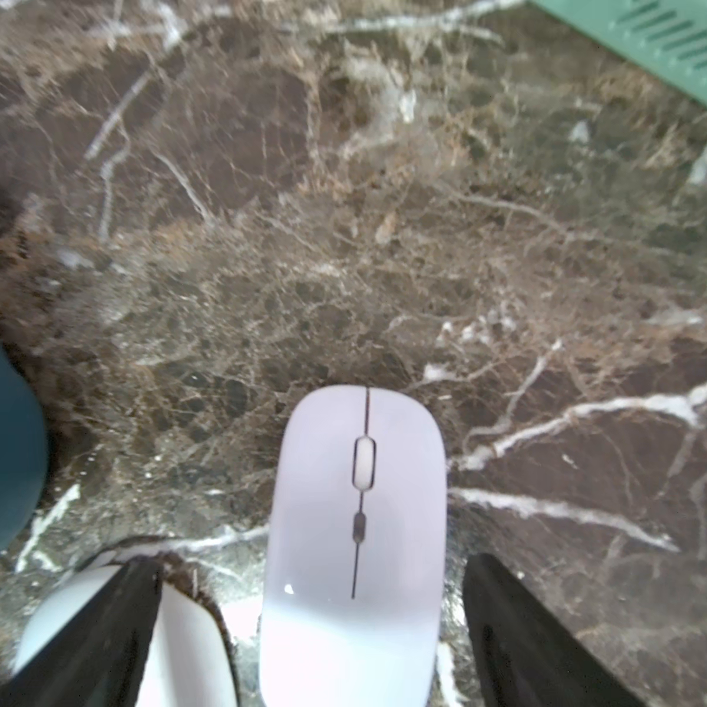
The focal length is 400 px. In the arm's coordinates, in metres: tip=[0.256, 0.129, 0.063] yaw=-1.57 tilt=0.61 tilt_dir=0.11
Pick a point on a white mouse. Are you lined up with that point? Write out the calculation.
White mouse: at (354, 592)
Where the gripper would land if lowered vertically: (315, 538)
Offset right in the picture ≈ 0.012 m
Offset up in the picture ≈ -0.015 m
Picture right, in the arm's axes = (cos(yaw), sin(yaw)) = (cos(-1.57), sin(-1.57)) = (0.001, -1.000)
Picture up, in the arm's axes = (-sin(yaw), cos(yaw)) = (1.000, 0.001)
Move = offset right × picture right + offset up × picture up = 0.012 × (0.001, -1.000) + (-0.015) × (1.000, 0.001) = (-0.015, -0.012) m
Goal = tip + move = (0.256, 0.129) + (-0.015, -0.012) = (0.241, 0.117) m
Length of the move = √((-0.015)² + (-0.012)²) = 0.019 m
Lined up (within 0.02 m)? 0.019 < 0.02, so yes
